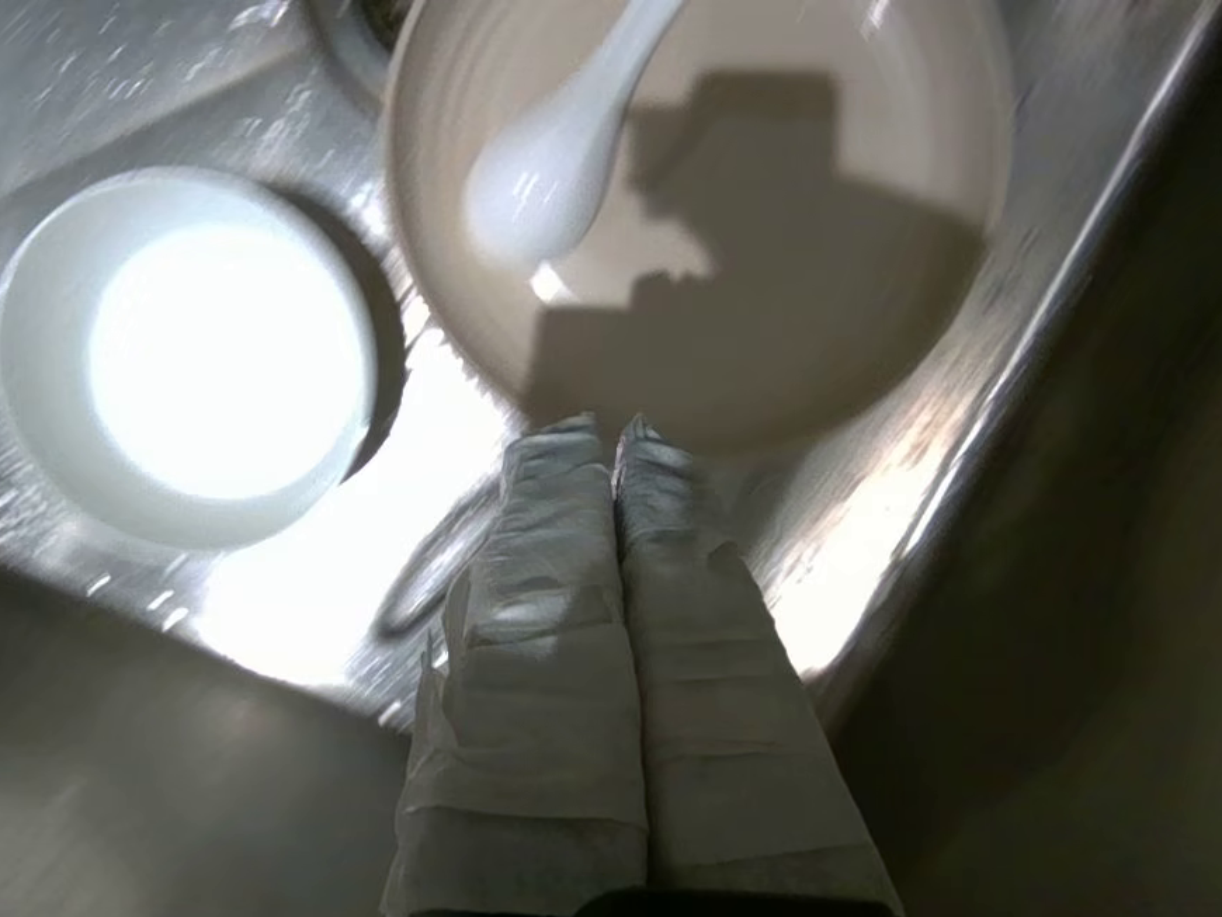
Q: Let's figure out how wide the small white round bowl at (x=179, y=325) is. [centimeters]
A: Just about 13.0 centimeters.
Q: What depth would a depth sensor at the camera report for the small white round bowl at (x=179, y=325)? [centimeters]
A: Roughly 31.7 centimeters from the viewpoint.
